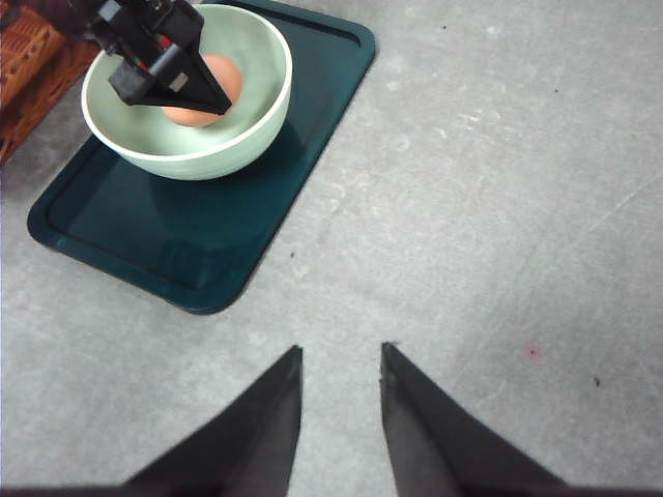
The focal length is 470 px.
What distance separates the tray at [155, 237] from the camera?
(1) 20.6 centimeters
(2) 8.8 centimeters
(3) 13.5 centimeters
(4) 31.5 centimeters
(4) 31.5 centimeters
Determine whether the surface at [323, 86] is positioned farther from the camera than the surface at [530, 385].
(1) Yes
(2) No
(1) Yes
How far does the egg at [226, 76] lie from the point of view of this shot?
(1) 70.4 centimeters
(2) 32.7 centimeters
(2) 32.7 centimeters
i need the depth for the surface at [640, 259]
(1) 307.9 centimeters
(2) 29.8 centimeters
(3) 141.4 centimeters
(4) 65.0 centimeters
(2) 29.8 centimeters
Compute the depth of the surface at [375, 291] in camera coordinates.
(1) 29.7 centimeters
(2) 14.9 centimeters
(1) 29.7 centimeters
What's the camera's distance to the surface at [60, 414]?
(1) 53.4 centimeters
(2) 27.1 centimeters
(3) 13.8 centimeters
(2) 27.1 centimeters
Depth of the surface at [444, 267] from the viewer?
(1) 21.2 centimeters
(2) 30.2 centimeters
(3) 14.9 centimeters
(2) 30.2 centimeters
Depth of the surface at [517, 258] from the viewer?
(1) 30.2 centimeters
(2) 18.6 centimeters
(1) 30.2 centimeters
